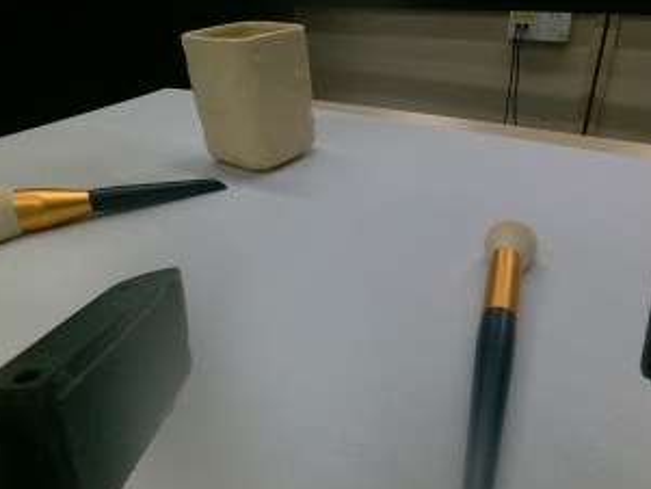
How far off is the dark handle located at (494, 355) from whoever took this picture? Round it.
The camera is 20 cm from the dark handle located at (494, 355).
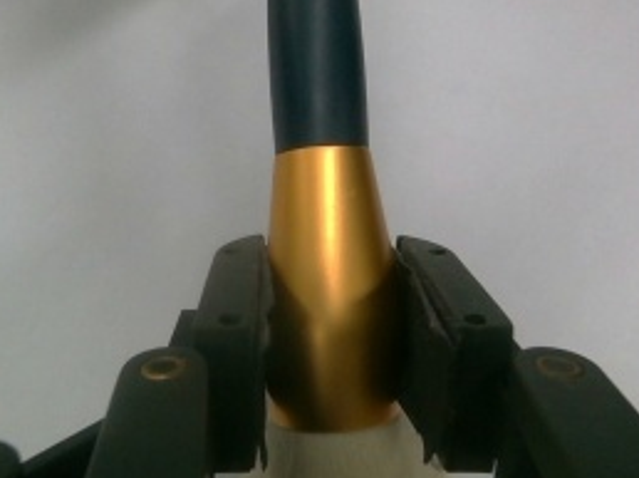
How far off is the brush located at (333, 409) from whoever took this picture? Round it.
The camera is 8 cm from the brush located at (333, 409).
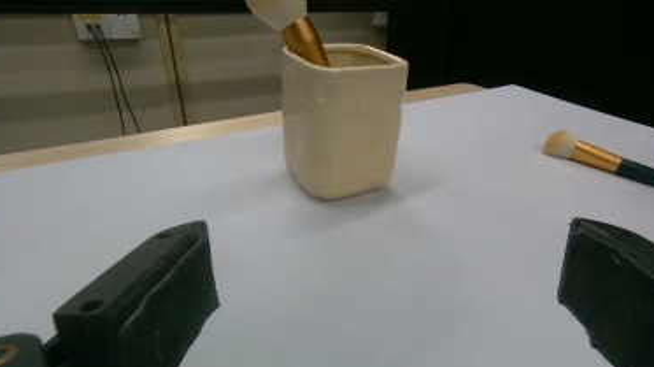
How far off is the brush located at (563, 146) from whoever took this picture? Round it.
The camera is 42 cm from the brush located at (563, 146).
